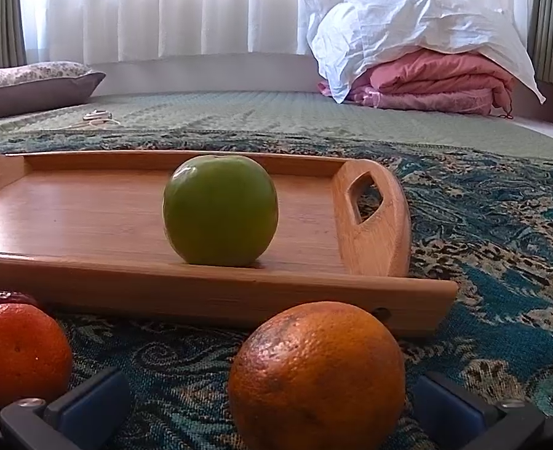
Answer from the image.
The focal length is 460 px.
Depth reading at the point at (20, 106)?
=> approx. 1.28m
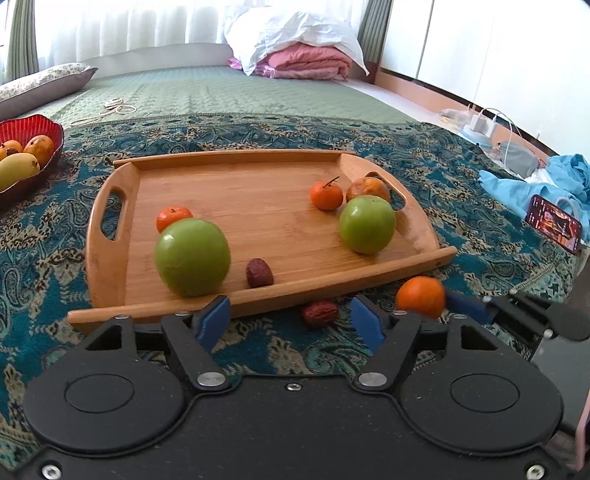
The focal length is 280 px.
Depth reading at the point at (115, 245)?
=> approx. 0.21m
